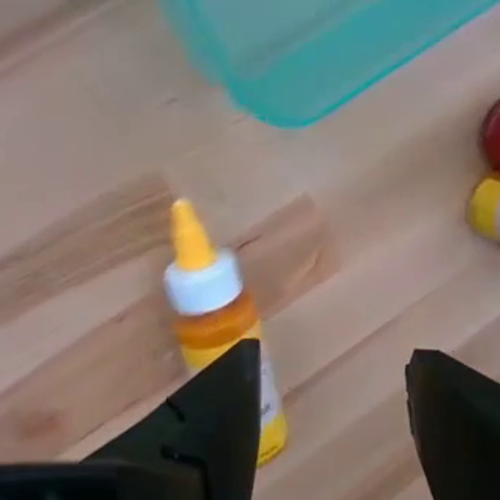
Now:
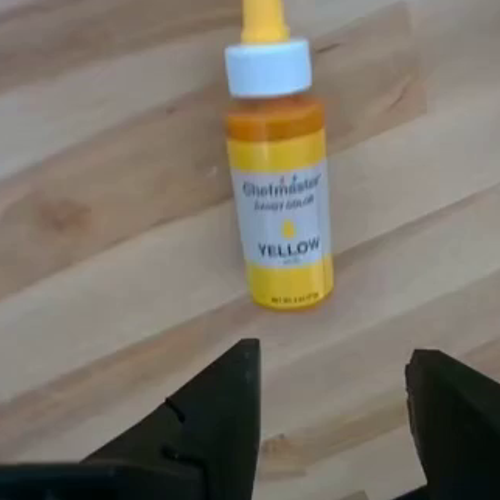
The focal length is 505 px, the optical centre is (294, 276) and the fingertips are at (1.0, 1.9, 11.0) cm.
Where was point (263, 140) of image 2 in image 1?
[210, 346]
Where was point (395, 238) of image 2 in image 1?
[332, 367]
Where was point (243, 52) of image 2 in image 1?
[180, 281]
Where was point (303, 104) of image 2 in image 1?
[238, 307]
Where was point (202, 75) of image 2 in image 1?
[144, 287]
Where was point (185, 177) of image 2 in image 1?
[142, 366]
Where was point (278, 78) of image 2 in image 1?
[214, 296]
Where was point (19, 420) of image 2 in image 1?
out of view
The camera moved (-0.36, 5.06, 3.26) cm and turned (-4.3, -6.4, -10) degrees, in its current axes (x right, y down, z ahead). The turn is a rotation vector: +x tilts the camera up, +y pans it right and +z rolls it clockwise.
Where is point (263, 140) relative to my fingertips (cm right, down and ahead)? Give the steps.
In image 1: (210, 346)
Lens distortion: small
Corrected for the turn = (210, 346) rotated by (4.3, 6.4, 10) degrees = (260, 297)
Disparity in y = 297 − 140 = 157 px
Pixels from centre = 297 − 276 = 21 px
Depth = (focal length × move down − pixels from centre × move ahead) ÷ disparity = (505 × 5.06 − 21 × 3.26) ÷ 157 = (2555.3 − 68.46) ÷ 157 = 2486.84 ÷ 157 = 15.8 cm
Right of the camera = (x − centre x) × depth ÷ focal length = (263 − 294) × 15.8 ÷ 505 = -1.0 cm
Down from the camera = (y − centre y) × depth ÷ focal length = (140 − 276) × 15.8 ÷ 505 = -4.3 cm
From the fingertips = (right, down, depth) − fingertips = (-1.0, -4.3, 15.8) − (1.0, 1.9, 11.0) = (-2.0, -6.2, 4.8) cm
Between the fingers? no
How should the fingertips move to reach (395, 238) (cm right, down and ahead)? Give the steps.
In image 1: (332, 367)
Lens distortion: small
Corrected for the turn = (332, 367) rotated by (4.3, 6.4, 10) degrees = (375, 340)
Disparity in y = 340 − 238 = 102 px
Pixels from centre = 340 − 276 = 64 px
Depth = (focal length × move down − pixels from centre × move ahead) ÷ disparity = (505 × 5.06 − 64 × 3.26) ÷ 102 = (2555.3 − 208.64) ÷ 102 = 2346.66 ÷ 102 = 23.0 cm
Right of the camera = (x − centre x) × depth ÷ focal length = (395 − 294) × 23.0 ÷ 505 = 4.6 cm
Down from the camera = (y − centre y) × depth ÷ focal length = (238 − 276) × 23.0 ÷ 505 = -1.7 cm
From the fingertips = (right, down, depth) − fingertips = (4.6, -1.7, 23.0) − (1.0, 1.9, 11.0) = (3.6, -3.6, 12.0) cm
Between the fingers? no
